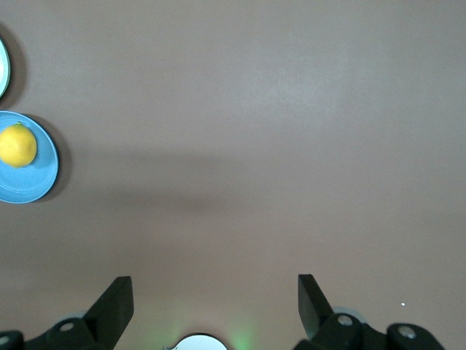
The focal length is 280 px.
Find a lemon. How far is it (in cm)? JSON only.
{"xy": [17, 145], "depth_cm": 56.1}
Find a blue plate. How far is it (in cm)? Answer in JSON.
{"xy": [41, 175], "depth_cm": 61.6}
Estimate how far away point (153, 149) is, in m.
0.60
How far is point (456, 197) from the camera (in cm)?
60.8
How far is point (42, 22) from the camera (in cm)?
55.7
